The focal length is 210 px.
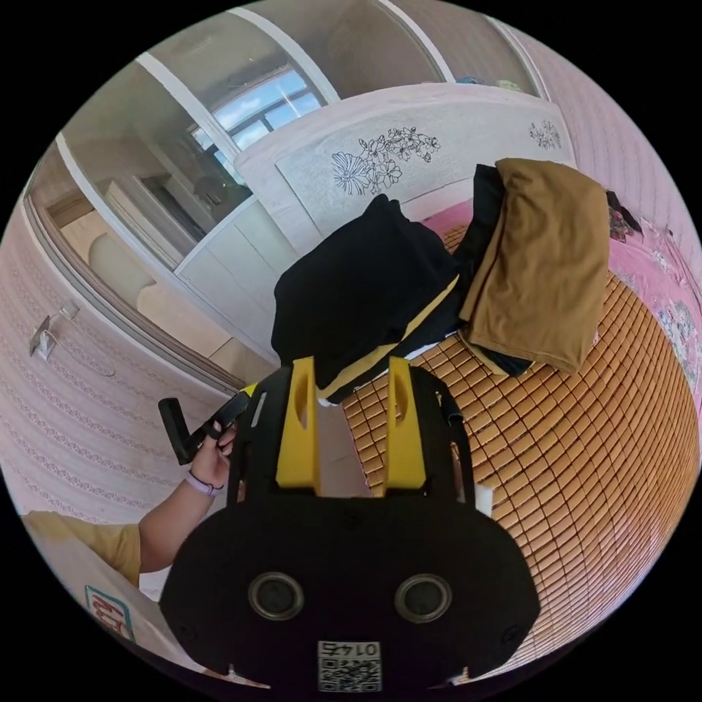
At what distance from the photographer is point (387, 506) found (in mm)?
47

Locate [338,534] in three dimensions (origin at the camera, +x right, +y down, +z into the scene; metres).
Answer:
(-0.003, 0.044, 0.040)

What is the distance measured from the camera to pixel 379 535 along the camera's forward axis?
0.040m

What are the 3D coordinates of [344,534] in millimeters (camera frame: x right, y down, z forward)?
(-2, 44, 40)

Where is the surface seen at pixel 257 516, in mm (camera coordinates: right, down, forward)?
(-26, 43, 43)

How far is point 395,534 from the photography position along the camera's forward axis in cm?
4.0

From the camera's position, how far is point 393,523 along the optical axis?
4.3cm

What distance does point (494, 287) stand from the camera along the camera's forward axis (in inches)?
7.81

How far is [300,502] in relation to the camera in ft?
0.156

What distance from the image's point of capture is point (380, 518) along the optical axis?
0.044 meters

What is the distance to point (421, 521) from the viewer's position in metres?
0.042

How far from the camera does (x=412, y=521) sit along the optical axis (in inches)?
1.67
